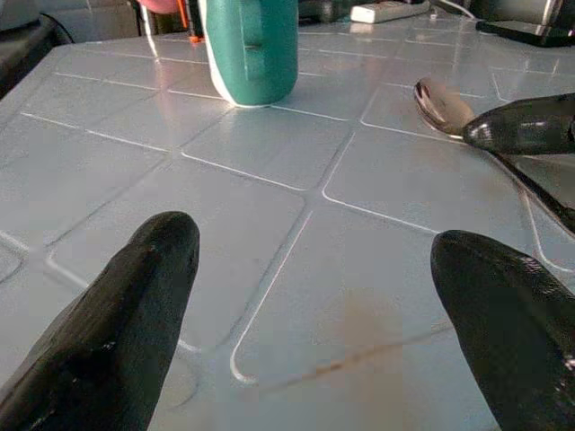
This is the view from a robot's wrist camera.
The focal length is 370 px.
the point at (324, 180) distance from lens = 20 cm
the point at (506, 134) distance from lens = 21 cm
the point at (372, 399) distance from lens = 10 cm
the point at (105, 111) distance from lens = 32 cm
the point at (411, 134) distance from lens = 25 cm
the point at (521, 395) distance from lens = 7 cm
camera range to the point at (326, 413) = 10 cm
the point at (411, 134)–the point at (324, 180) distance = 8 cm
